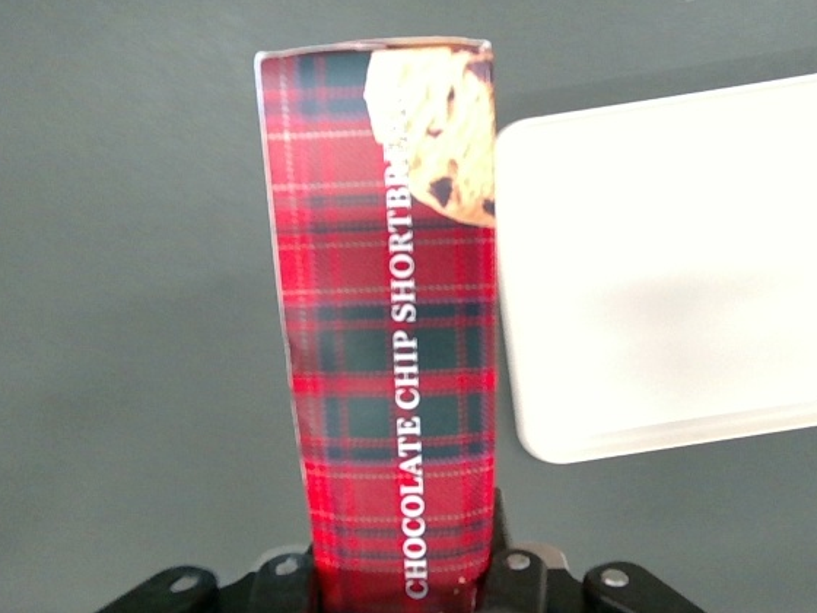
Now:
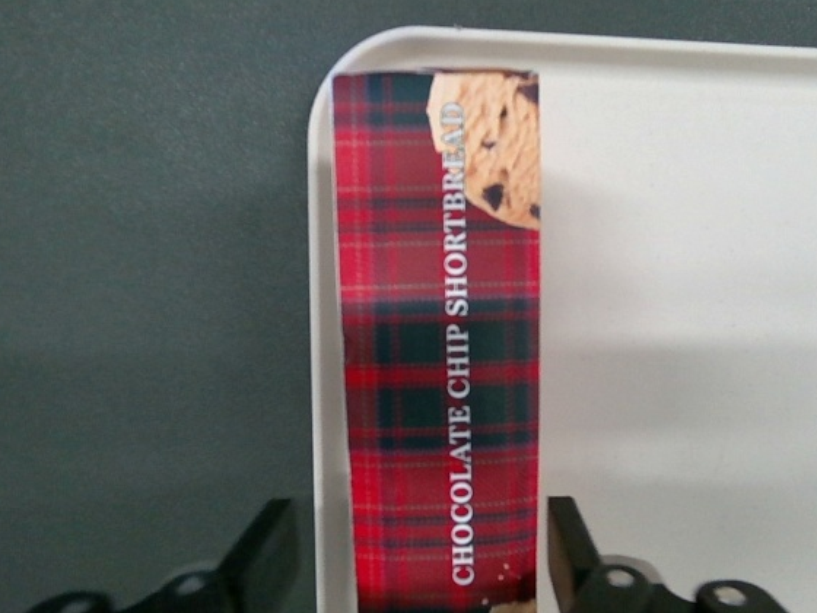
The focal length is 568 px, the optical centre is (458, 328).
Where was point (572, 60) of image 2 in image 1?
[613, 116]
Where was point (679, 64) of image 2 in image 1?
[665, 106]
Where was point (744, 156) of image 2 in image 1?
[705, 142]
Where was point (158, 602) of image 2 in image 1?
on the gripper
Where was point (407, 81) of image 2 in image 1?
moved
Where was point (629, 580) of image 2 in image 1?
on the gripper
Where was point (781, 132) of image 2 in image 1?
[721, 126]
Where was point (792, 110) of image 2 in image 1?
[726, 114]
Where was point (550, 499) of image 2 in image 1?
on the gripper
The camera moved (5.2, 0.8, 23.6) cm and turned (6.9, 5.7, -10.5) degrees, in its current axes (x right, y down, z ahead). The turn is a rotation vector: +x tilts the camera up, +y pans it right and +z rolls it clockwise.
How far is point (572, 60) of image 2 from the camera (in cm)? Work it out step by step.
Same point in image 1: (613, 116)
Lens distortion: small
Corrected for the turn = (613, 116) rotated by (-6.9, -5.7, 10.5) degrees = (578, 219)
Parallax in y = 219 - 60 = 159 px
Pixels from centre = 219 - 328 = -109 px
Depth = (focal length * move down - pixels from centre * move ahead) / parallax = (568 * 0.8 - (-109) * 23.6) / 159 = (454.4 - (-2572.4)) / 159 = 3026.8 / 159 = 19.0 cm
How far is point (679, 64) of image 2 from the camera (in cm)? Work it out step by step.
Same point in image 1: (665, 106)
Lens distortion: small
Corrected for the turn = (665, 106) rotated by (-6.9, -5.7, 10.5) degrees = (626, 220)
Parallax in y = 220 - 64 = 156 px
Pixels from centre = 220 - 328 = -108 px
Depth = (focal length * move down - pixels from centre * move ahead) / parallax = (568 * 0.8 - (-108) * 23.6) / 156 = (454.4 - (-2548.8)) / 156 = 3003.2 / 156 = 19.3 cm
